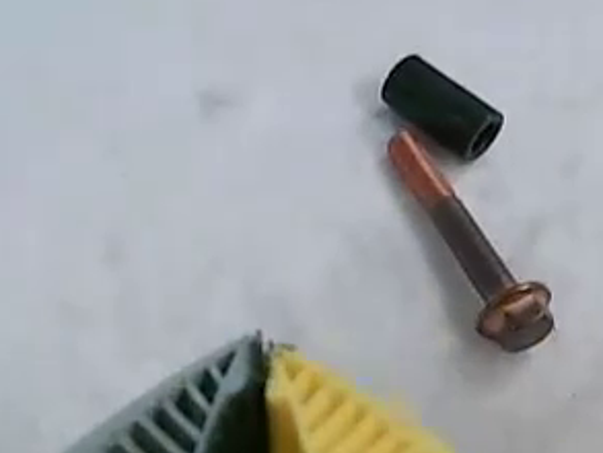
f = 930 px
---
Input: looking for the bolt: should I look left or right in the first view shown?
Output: Right
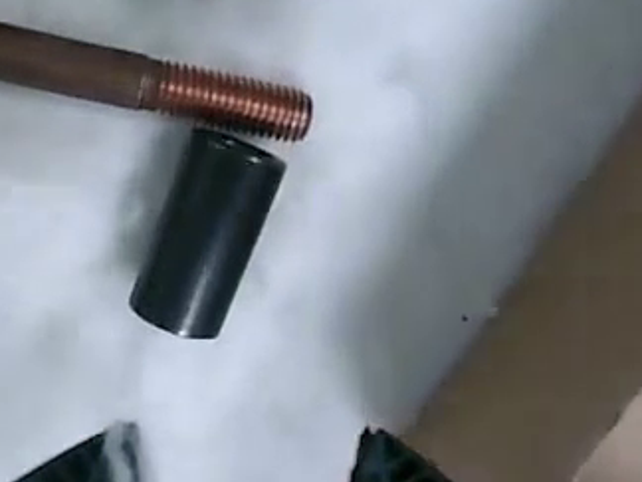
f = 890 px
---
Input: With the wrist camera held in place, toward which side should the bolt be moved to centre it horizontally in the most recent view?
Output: Right
